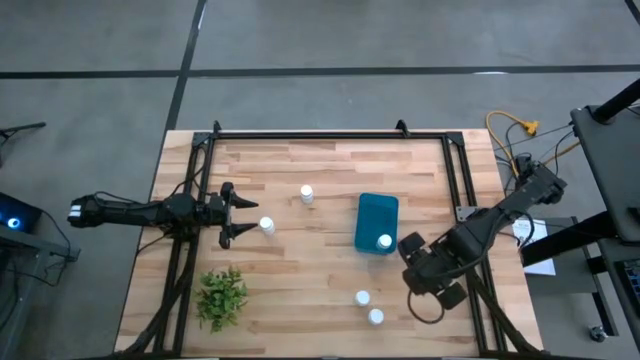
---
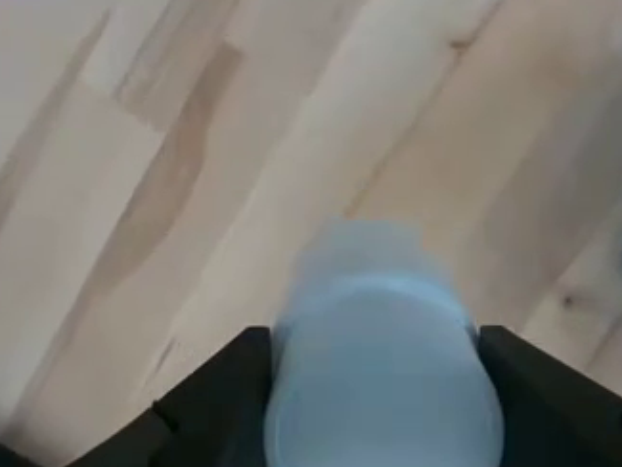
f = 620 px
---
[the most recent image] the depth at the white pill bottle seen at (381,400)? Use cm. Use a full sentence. The white pill bottle seen at (381,400) sits 8.6cm from the camera.
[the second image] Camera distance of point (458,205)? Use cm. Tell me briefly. Along the camera's viewing axis, point (458,205) is 26.7cm out.
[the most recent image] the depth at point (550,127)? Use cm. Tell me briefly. The camera sees point (550,127) at a depth of 25.8cm.
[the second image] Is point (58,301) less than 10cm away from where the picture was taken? No.
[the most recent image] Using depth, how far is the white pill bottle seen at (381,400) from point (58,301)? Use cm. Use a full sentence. The white pill bottle seen at (381,400) and point (58,301) sit about 23.8cm from each other.
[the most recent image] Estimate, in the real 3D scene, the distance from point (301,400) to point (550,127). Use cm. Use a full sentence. A straight line from point (301,400) to point (550,127) would be 21.0cm long.
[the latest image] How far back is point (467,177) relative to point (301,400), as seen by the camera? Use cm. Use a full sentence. The offset in depth of point (467,177) relative to point (301,400) is 17.7cm.
